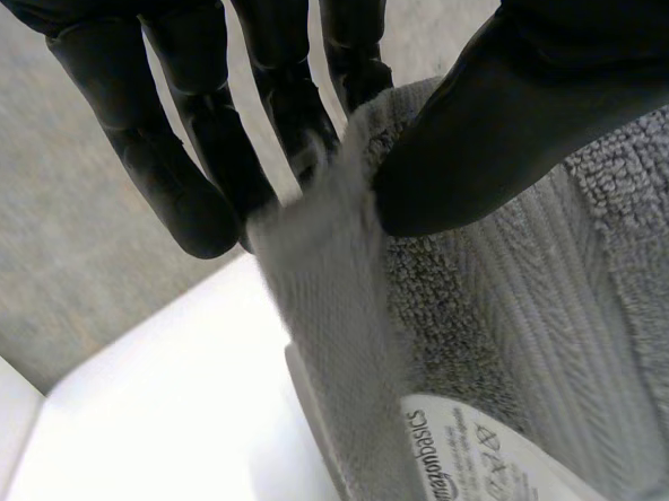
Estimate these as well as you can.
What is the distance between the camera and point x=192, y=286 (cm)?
Around 66.5 cm.
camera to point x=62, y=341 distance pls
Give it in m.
Around 0.614 m.
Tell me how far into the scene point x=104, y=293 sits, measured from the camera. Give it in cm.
Around 62.2 cm.
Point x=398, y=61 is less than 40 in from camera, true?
Yes.
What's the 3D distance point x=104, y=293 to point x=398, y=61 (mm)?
Around 573 mm.
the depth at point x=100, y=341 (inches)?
Around 24.9 in.
